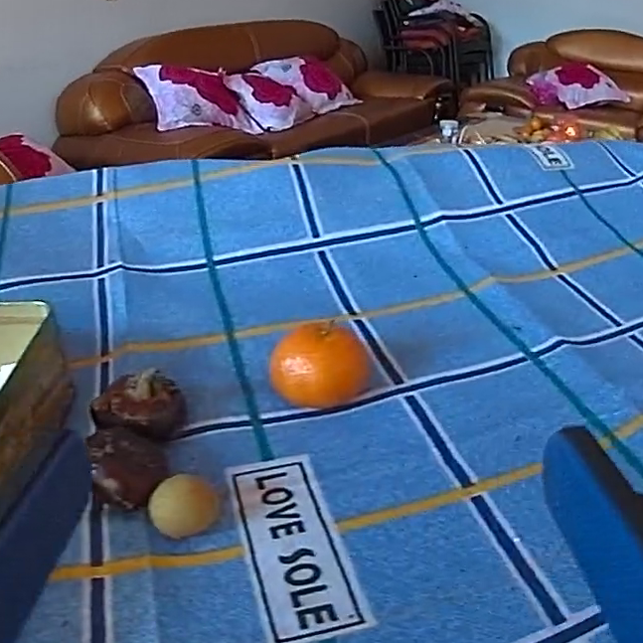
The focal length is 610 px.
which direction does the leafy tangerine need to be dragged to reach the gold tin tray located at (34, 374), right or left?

left

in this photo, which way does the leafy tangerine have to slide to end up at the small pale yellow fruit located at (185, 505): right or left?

left

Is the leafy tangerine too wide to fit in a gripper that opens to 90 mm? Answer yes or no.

no

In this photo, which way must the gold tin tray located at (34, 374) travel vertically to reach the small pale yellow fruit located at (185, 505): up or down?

down

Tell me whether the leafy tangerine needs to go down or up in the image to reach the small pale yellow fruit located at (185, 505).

down

